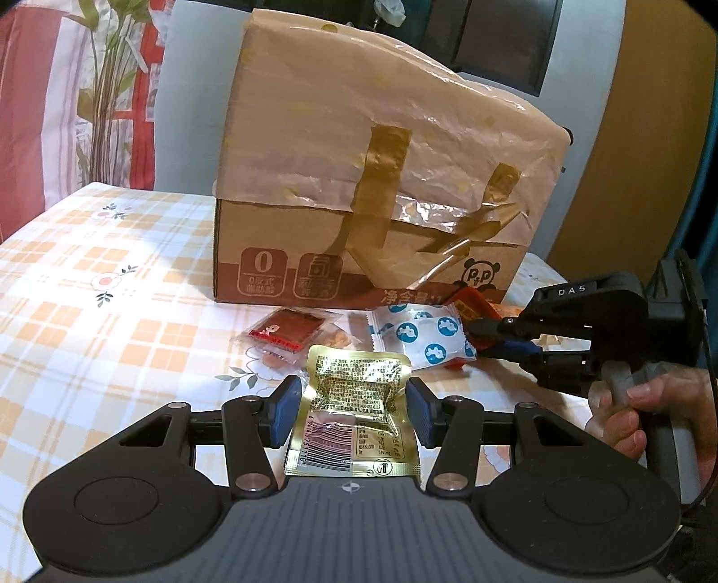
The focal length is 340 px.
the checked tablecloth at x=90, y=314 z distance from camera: 204 mm
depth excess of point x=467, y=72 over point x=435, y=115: 1020 mm
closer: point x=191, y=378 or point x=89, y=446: point x=89, y=446
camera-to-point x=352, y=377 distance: 145 mm
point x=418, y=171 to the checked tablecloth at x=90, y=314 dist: 274 mm
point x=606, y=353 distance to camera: 195 mm
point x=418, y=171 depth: 225 mm
